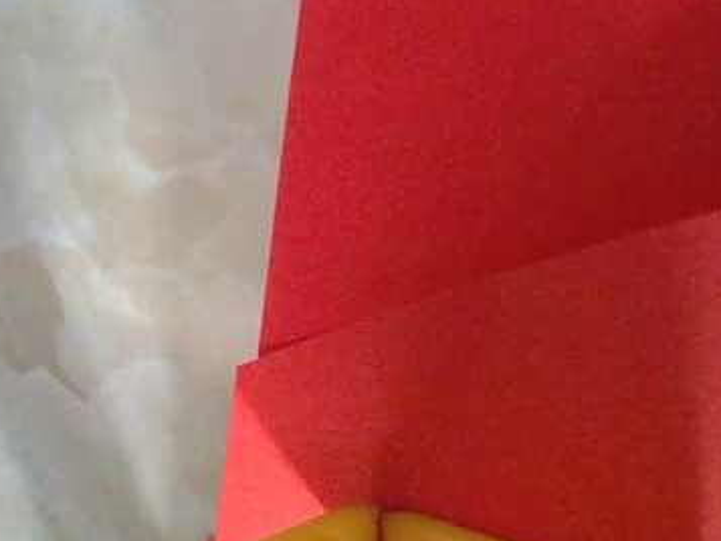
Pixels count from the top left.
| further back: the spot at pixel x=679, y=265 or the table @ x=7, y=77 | the table @ x=7, y=77 |
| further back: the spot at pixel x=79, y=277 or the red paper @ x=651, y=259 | the spot at pixel x=79, y=277 |
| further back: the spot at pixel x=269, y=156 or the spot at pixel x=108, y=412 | the spot at pixel x=108, y=412 |
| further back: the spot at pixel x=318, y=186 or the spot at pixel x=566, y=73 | the spot at pixel x=318, y=186 |
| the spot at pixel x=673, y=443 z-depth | 6.4cm |
